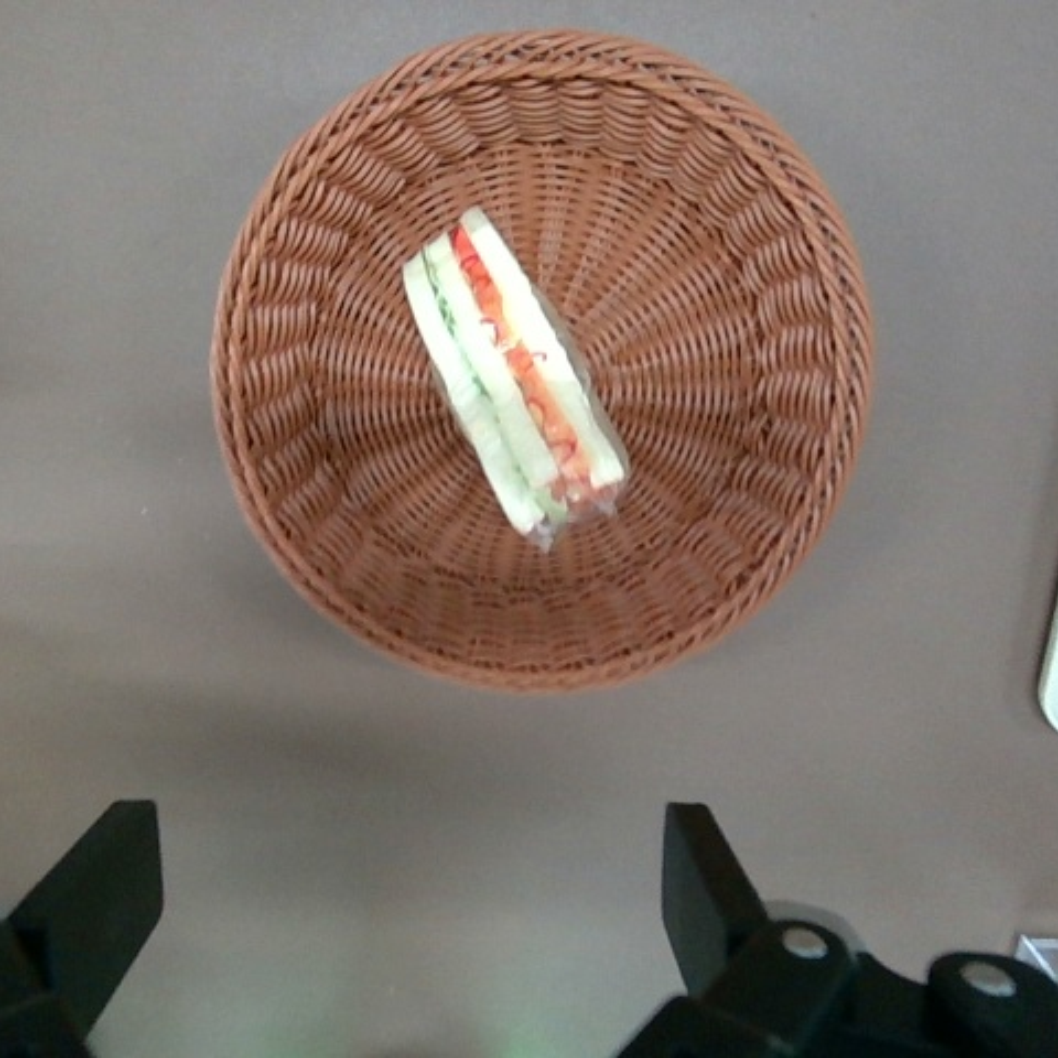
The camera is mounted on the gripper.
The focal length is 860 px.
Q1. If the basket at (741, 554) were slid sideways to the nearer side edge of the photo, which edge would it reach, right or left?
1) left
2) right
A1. 2) right

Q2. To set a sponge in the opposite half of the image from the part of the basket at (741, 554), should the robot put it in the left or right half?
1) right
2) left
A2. 2) left

